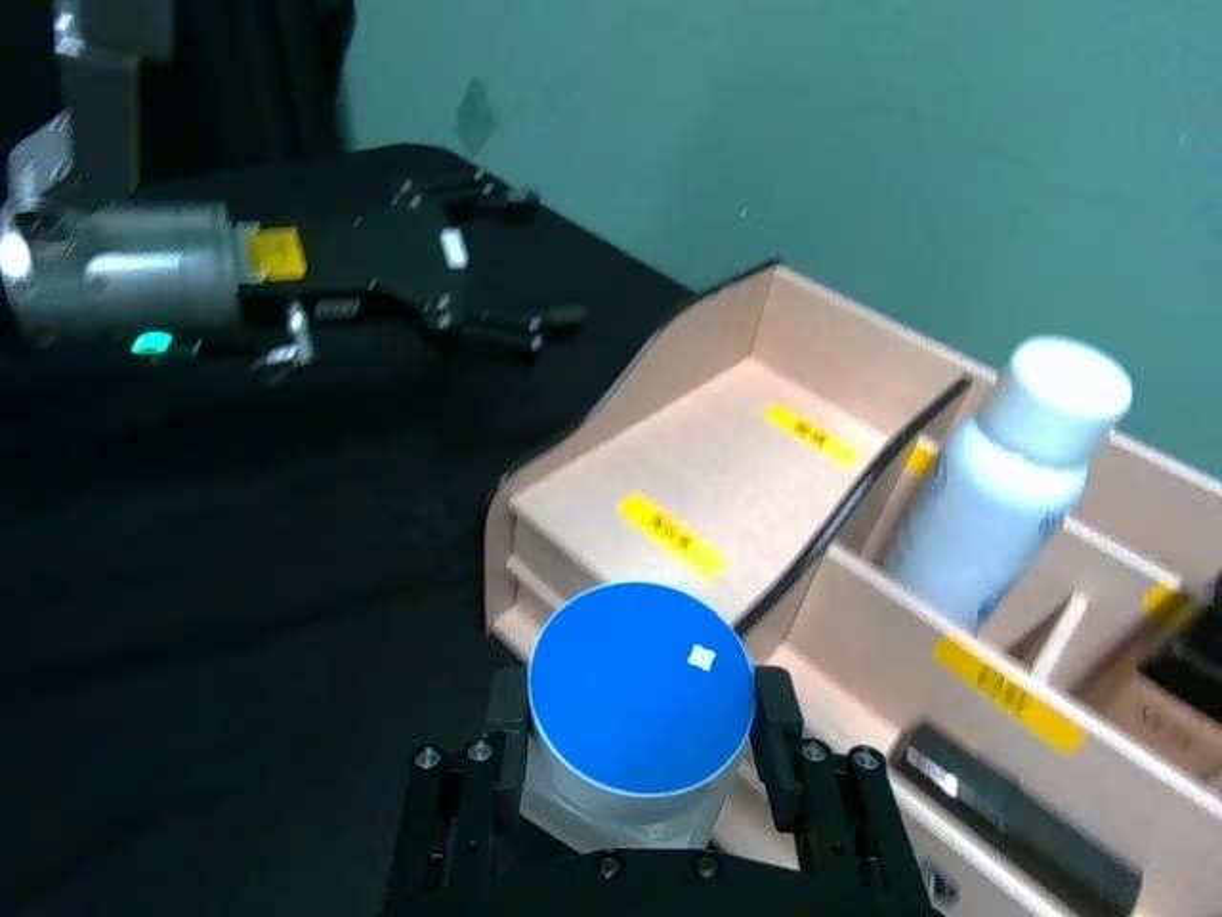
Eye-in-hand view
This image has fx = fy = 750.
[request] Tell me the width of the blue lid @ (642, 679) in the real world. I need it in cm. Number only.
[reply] 4.5
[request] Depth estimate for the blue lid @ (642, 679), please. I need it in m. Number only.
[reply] 0.153
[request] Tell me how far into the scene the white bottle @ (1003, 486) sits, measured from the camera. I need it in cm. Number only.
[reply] 23.4
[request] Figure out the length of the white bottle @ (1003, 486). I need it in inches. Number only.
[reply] 4.0
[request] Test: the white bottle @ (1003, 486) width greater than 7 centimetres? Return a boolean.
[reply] False
